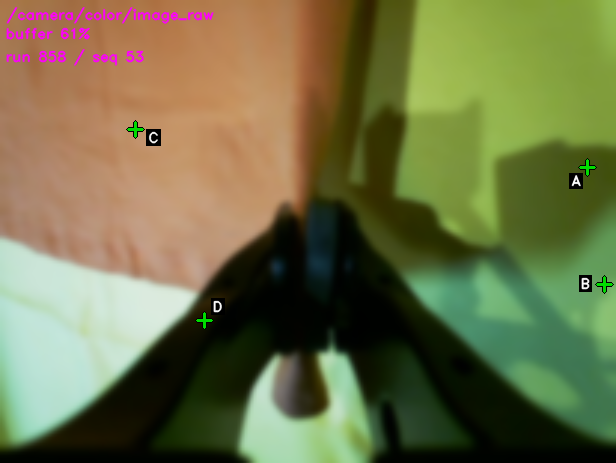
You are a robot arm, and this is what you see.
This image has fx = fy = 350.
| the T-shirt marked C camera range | 0.189 meters |
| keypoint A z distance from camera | 0.111 meters |
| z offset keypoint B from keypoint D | 0.047 meters |
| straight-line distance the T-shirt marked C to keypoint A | 0.202 meters |
